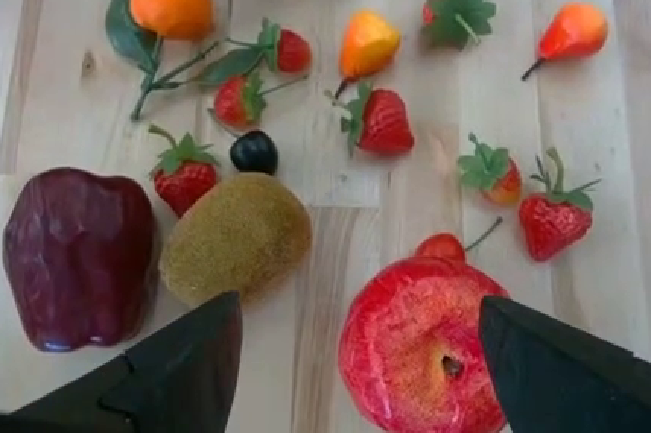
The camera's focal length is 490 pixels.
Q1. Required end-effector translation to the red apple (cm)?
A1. Right 2.7 cm, down 5.1 cm, forward 6.0 cm.

